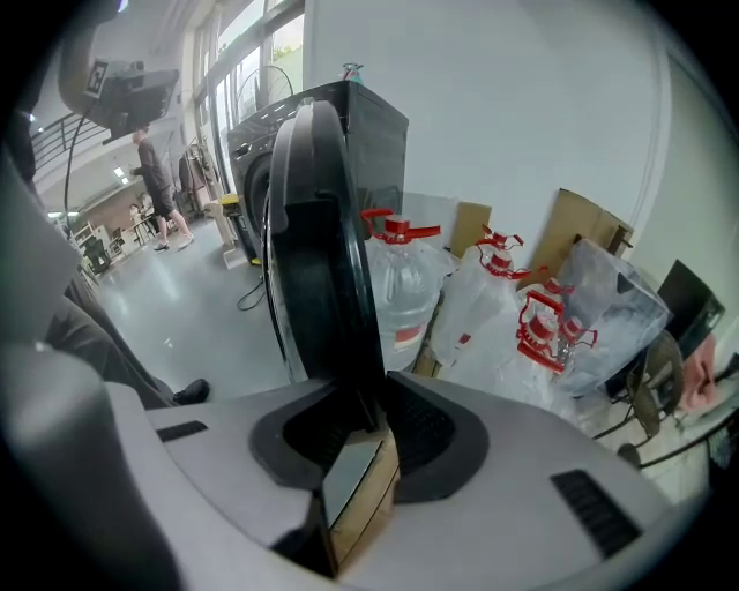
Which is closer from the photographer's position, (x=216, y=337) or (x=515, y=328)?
(x=515, y=328)

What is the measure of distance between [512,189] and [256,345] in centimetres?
159.4

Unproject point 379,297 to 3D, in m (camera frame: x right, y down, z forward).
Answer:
(0.016, 0.023, 0.441)

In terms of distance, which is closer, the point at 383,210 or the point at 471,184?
the point at 383,210

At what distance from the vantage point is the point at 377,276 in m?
0.43

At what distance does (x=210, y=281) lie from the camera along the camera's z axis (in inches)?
42.86

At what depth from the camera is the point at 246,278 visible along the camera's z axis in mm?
1113

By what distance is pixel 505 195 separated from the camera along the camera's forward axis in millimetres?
799

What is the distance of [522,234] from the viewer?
86.0 cm

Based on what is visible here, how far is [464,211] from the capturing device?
0.94 meters

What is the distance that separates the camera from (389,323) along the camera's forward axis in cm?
47.6

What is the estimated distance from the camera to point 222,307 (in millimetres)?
897

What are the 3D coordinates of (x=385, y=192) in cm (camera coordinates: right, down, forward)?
(4.7, -37.1, 62.5)

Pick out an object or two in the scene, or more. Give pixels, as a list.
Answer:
- door [318,254]

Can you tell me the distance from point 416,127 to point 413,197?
1.548 feet

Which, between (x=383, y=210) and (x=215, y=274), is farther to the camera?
(x=215, y=274)

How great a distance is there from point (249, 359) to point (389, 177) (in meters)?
1.00

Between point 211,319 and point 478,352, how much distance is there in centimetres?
131.3
